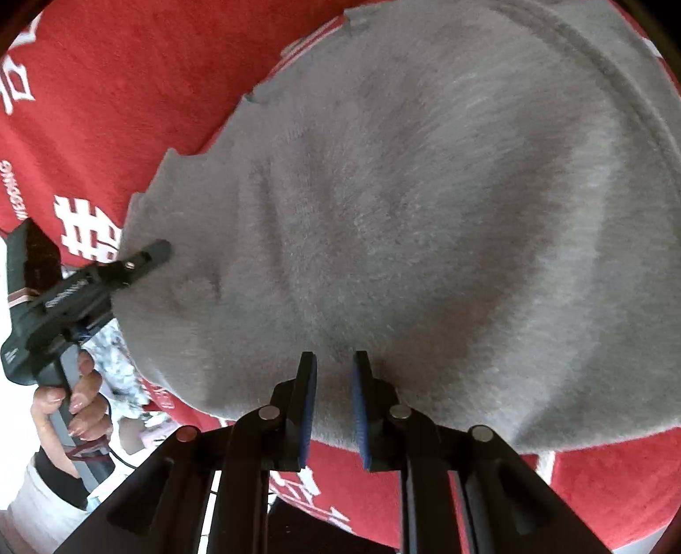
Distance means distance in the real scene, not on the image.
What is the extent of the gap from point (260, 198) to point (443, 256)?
144 millimetres

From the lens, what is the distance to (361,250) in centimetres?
15.0

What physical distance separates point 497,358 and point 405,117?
5.54 inches

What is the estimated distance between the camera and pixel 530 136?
10.2 cm

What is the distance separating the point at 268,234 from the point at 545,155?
0.184m

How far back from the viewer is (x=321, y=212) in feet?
0.549

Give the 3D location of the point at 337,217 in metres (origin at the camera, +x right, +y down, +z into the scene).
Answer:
(-0.002, -0.035, 0.160)

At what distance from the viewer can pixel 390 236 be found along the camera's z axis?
5.58 inches

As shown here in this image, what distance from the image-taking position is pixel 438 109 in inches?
4.87

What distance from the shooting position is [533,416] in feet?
0.334

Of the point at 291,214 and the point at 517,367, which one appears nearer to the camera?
the point at 517,367

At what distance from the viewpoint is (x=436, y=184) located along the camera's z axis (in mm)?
126

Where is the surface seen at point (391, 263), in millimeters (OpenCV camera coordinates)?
(27, -7, 143)

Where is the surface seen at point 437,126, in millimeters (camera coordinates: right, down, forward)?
(53, -82, 125)

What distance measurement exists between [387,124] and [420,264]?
0.284 feet

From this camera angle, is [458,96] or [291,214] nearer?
[458,96]

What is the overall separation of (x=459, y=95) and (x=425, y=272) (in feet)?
0.346

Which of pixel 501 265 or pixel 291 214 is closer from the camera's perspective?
pixel 501 265

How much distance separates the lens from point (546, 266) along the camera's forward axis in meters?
0.107

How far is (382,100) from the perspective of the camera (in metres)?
0.147

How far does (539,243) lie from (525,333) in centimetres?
4.5
